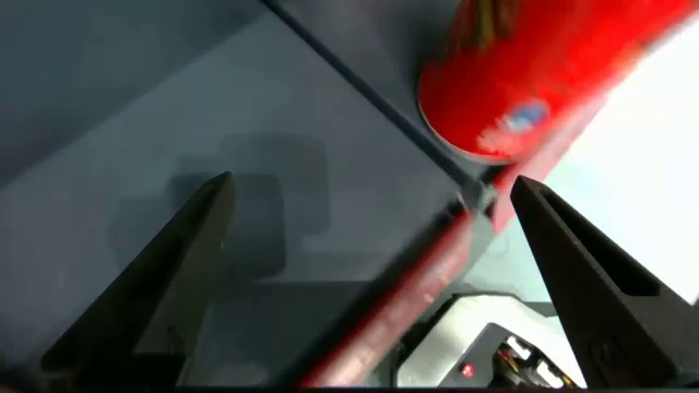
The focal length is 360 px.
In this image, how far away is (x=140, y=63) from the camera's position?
0.175m

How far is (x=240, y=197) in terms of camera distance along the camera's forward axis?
0.520ft

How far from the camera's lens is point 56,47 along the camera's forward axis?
0.174 meters

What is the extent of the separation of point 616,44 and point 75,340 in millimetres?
146

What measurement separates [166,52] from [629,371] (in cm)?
21.3

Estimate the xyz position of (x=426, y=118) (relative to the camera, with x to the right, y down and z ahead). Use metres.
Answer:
(0.038, -0.042, 0.172)

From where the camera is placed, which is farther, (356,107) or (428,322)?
(428,322)

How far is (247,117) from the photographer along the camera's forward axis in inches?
6.72

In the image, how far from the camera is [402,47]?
189mm

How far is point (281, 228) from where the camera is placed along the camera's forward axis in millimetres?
155

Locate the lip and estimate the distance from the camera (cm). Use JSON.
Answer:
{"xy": [414, 295], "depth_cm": 16.2}

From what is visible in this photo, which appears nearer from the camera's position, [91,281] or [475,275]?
[91,281]

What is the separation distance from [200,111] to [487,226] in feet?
0.507

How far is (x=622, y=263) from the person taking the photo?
88 millimetres

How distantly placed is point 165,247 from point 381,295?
0.092 metres

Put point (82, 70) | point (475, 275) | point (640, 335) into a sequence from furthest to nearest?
point (475, 275) → point (82, 70) → point (640, 335)

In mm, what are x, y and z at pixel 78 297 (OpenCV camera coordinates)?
(-107, 37, 141)

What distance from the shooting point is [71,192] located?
153 millimetres
